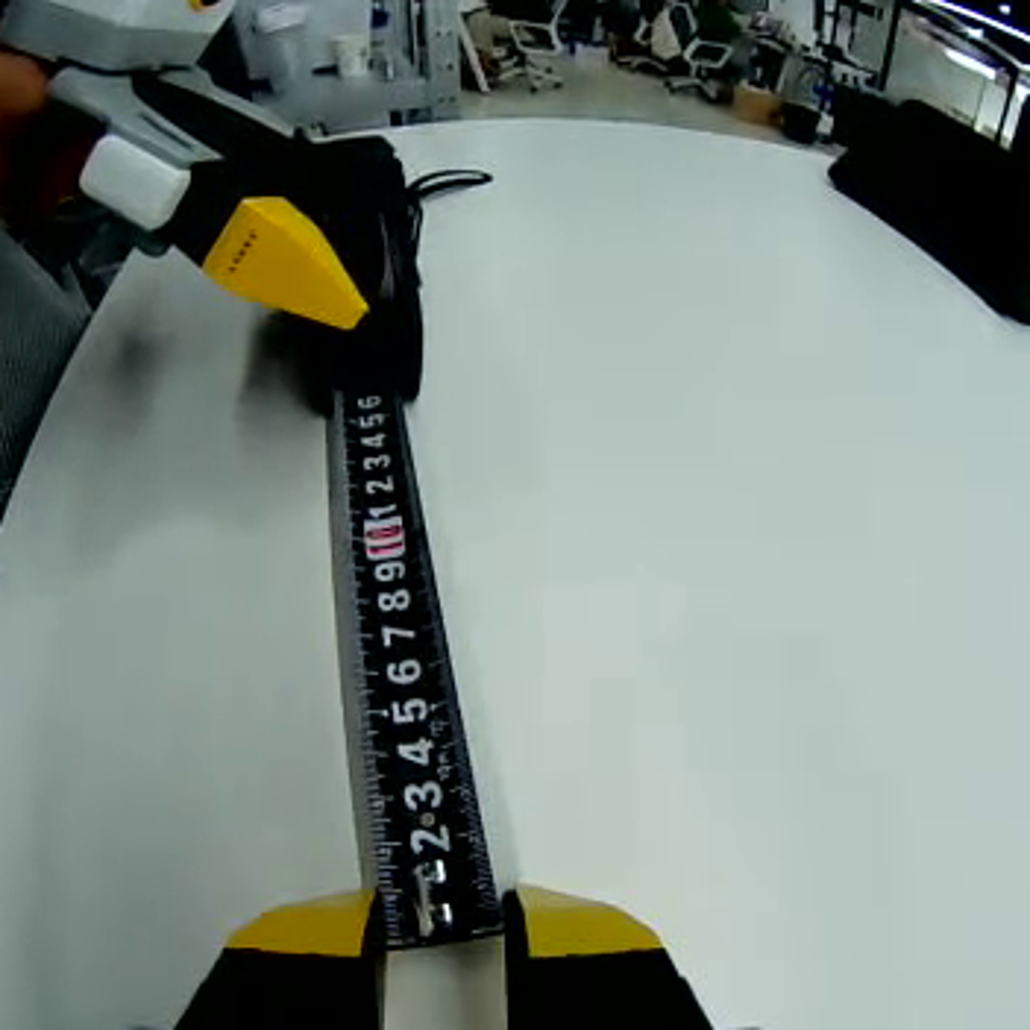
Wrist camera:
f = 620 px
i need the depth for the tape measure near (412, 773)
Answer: 12.7 cm or so.
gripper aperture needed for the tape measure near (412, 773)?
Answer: Probably around 2.4 cm.
